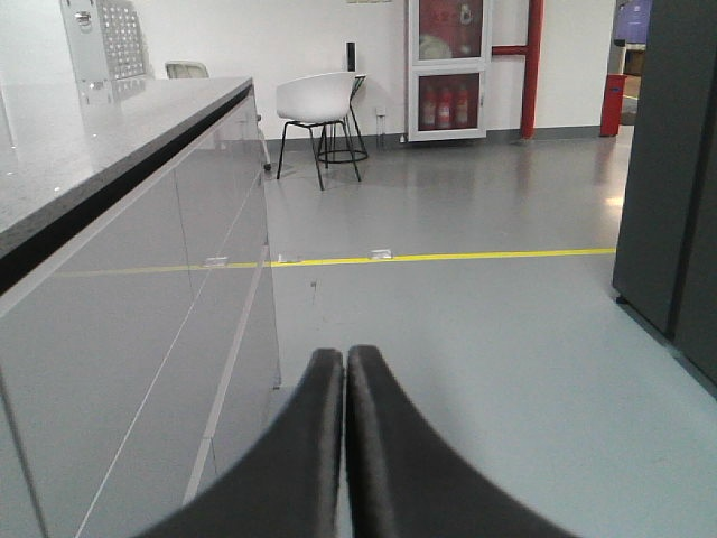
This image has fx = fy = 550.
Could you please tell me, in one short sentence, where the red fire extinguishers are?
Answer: The red fire extinguishers are inside the lower part of the white-framed cabinet against the back wall.
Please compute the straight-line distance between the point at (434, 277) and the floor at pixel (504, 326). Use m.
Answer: Approx. 0.49 metres
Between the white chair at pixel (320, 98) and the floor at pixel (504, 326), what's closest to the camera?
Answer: The floor
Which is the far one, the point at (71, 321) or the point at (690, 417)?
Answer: The point at (690, 417)
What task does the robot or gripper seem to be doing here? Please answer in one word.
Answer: Unclear
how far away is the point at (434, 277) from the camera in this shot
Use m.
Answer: Approx. 2.45 metres
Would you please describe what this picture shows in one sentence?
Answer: It shows an indoor space with a smooth grey floor crossed by a yellow line, a long speckled counter on the left, a white chair and a fire equipment cabinet by the back wall, and a dark gripper in the foreground.
